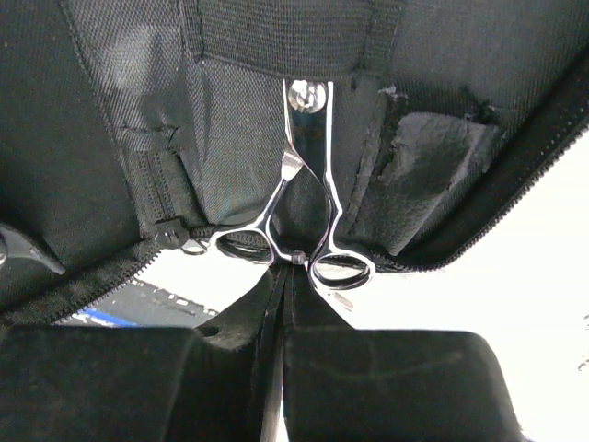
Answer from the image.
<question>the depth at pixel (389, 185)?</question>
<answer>I'd estimate 100 mm.</answer>
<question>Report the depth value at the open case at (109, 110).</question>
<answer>Approximately 94 mm.</answer>
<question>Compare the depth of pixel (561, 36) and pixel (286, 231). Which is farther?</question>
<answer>Pixel (286, 231) is farther.</answer>
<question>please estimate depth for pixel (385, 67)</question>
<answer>The depth is 77 mm.</answer>
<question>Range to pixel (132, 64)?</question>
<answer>About 83 mm.</answer>
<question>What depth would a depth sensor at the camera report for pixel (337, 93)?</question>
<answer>Maybe 82 mm.</answer>
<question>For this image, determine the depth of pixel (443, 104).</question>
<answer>The depth is 82 mm.</answer>
